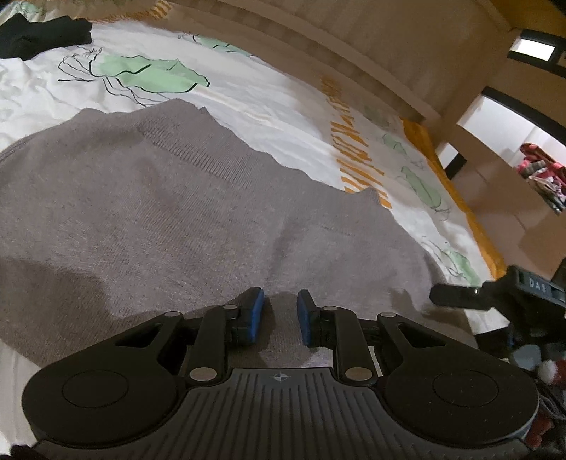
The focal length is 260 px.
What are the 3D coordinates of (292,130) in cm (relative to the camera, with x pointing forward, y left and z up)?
(41.8, -2.1, 17.8)

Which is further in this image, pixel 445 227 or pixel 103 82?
pixel 445 227

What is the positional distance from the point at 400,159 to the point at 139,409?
752 mm

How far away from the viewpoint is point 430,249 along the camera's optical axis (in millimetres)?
358

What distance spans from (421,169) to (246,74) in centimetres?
57.4

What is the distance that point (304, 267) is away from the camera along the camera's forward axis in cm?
17.1

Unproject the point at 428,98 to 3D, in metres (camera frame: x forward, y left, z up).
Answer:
(1.036, -0.746, 0.696)

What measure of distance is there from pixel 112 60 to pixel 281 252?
47.8cm

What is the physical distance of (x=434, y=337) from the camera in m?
0.074

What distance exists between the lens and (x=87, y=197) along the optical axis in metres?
0.140

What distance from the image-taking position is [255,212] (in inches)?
7.33

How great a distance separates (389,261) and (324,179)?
0.555 ft

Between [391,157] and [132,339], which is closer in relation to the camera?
[132,339]

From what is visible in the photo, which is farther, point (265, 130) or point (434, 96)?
point (434, 96)

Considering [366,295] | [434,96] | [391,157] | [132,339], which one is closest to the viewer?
[132,339]

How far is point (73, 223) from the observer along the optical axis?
12.3 cm

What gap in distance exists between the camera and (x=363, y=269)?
0.193 metres

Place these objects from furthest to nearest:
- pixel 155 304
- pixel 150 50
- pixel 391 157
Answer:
pixel 391 157 → pixel 150 50 → pixel 155 304

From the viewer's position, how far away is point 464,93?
915mm

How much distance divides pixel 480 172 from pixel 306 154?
0.843 m

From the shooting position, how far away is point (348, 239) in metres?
0.208

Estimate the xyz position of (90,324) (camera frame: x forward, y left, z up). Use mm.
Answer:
(94, 89, -41)

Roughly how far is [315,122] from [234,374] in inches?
21.90
